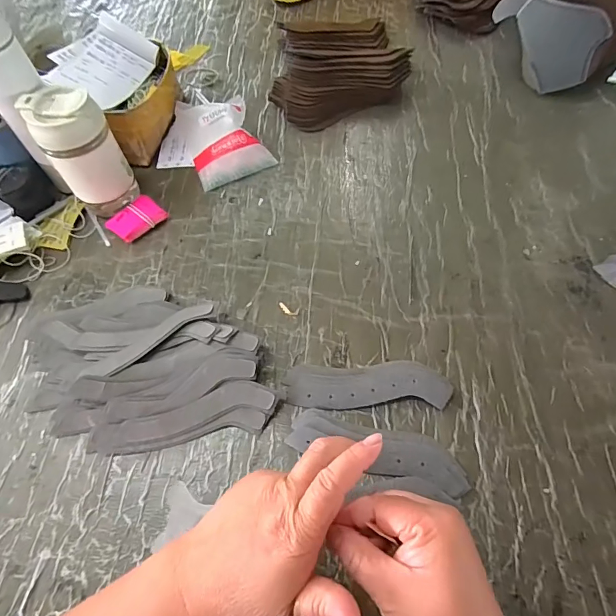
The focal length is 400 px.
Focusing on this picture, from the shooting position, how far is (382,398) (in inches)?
16.49

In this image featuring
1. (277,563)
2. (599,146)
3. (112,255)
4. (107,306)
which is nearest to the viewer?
(277,563)

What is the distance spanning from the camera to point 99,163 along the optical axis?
504mm

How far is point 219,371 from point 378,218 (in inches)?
11.79

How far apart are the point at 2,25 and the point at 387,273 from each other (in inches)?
20.23

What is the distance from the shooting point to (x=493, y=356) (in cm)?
44.3

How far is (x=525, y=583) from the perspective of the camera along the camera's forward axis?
0.337 m

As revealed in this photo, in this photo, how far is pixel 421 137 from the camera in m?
0.629

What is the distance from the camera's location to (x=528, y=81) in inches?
26.51

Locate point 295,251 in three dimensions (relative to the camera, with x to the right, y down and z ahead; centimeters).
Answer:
(-1.7, -7.5, 53.0)

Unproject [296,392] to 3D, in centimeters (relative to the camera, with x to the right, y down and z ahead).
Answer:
(-1.2, 9.0, 42.8)

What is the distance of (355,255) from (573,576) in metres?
0.385

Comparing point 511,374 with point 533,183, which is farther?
point 533,183

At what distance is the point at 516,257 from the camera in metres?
0.509

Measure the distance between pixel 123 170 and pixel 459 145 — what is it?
0.491 m

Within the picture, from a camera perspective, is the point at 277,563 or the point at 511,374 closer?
the point at 277,563

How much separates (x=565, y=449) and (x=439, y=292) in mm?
206

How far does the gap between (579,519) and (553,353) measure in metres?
0.165

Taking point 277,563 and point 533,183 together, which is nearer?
point 277,563

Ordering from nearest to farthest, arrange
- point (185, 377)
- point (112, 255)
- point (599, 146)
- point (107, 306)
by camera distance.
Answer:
point (185, 377), point (107, 306), point (112, 255), point (599, 146)

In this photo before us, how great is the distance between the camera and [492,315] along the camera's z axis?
0.469m

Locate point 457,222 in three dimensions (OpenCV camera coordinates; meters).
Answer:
(0.201, -0.116, 0.542)

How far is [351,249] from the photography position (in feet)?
1.734
